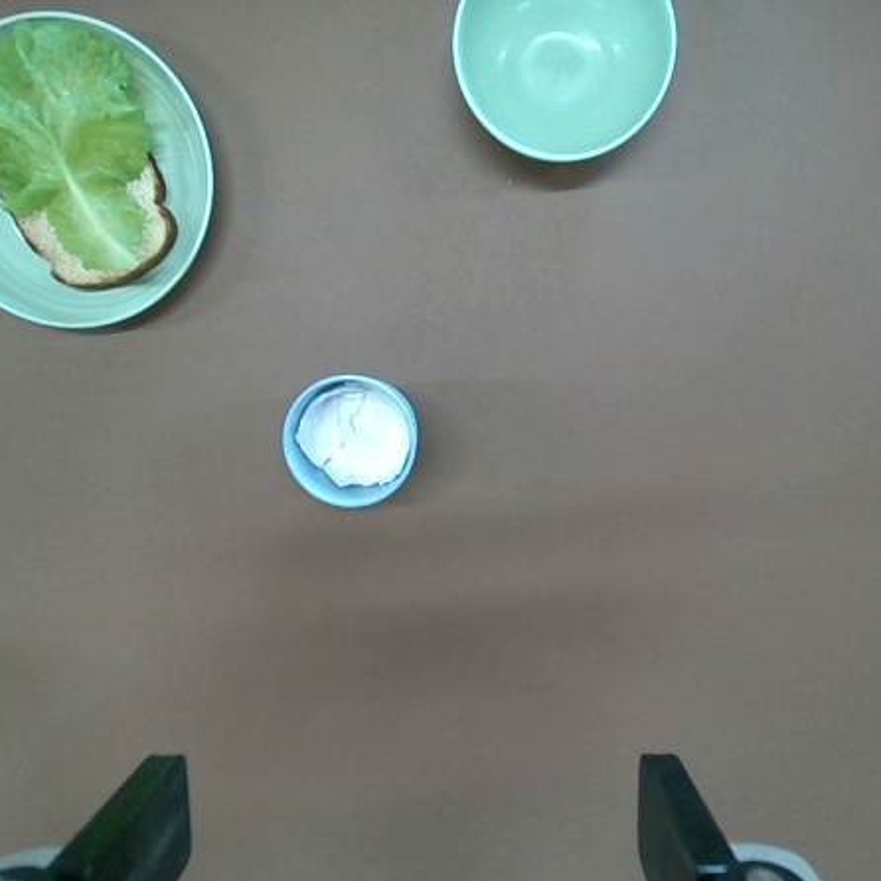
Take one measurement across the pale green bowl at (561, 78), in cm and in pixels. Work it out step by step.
Real span ≈ 13.2 cm
Edge pixels: (459, 80), (668, 80)
Apparent span = 668 - 459 = 209 px
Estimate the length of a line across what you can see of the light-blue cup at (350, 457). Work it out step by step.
Real span ≈ 8.6 cm
Edge pixels: (350, 374), (350, 506)
Apparent span = 506 - 374 = 132 px
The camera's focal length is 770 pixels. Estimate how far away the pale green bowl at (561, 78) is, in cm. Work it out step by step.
Depth = focal length * real span / apparent span = 770 * 13.2 / 209 = 48.6 cm
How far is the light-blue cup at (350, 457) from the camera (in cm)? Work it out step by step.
Depth = focal length * real span / apparent span = 770 * 8.6 / 132 = 50.2 cm
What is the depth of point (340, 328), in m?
0.547
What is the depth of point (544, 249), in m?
0.535
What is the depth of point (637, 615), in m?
0.579
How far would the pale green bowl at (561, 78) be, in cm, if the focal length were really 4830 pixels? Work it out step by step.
Depth = focal length * real span / apparent span = 4830 * 13.2 / 209 = 305.1 cm
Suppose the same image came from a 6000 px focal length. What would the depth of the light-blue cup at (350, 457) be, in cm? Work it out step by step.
Depth = focal length * real span / apparent span = 6000 * 8.6 / 132 = 390.9 cm
